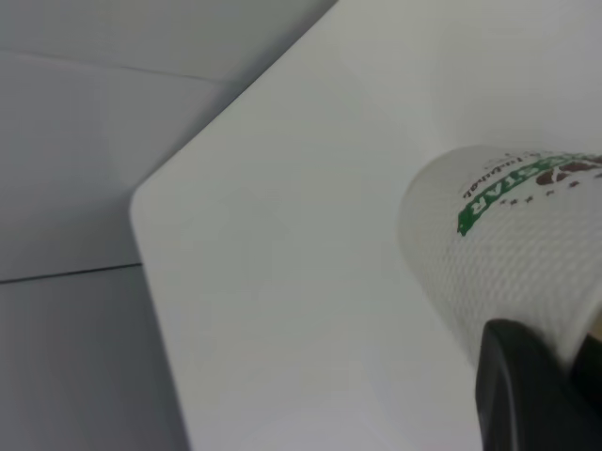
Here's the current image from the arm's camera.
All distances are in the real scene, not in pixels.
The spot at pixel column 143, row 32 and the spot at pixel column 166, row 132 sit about 14cm from each other.
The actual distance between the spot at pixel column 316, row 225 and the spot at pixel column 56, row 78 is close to 22cm.
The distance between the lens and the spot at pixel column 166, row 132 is 55cm.
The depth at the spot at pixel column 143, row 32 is 42cm.
